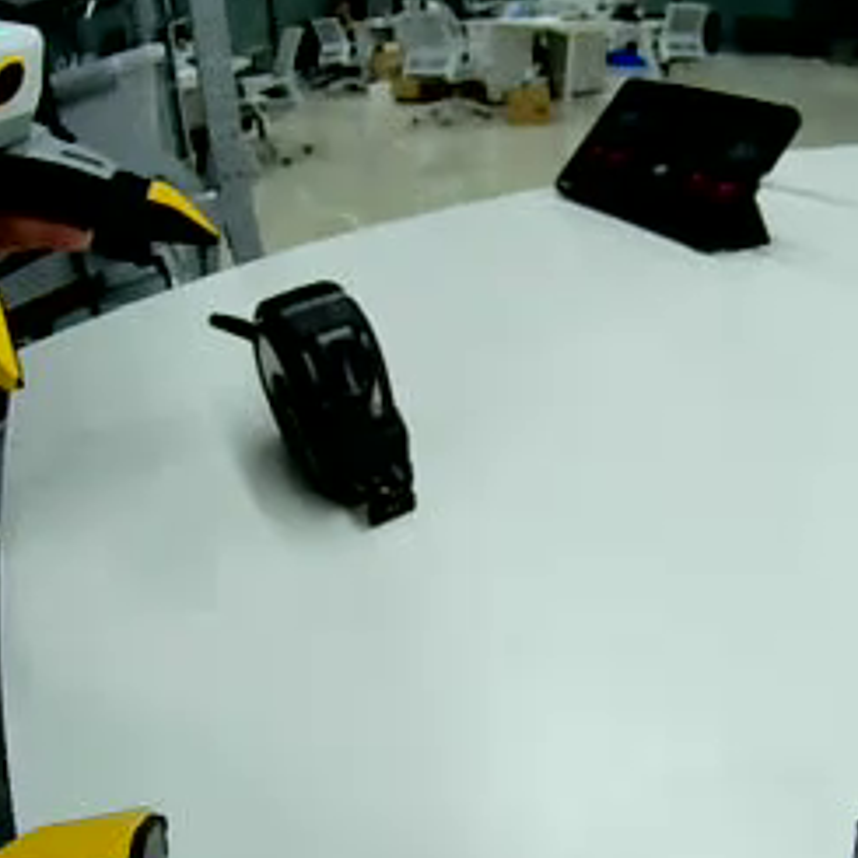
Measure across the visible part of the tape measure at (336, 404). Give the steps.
True span ≈ 11.4 cm
Edges: (275, 295), (401, 518)
Span in the image = √((401 - 275)² + (518 - 295)²) = 256 px
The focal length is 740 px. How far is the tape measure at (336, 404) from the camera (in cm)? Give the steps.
Distance = focal length × true span / span in the image = 740 × 11.4 / 256 = 33.0 cm
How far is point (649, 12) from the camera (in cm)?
485.9
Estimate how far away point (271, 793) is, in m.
0.211
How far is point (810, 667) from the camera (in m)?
0.242
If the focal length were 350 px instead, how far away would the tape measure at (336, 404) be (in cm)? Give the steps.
Distance = focal length × true span / span in the image = 350 × 11.4 / 256 = 15.6 cm
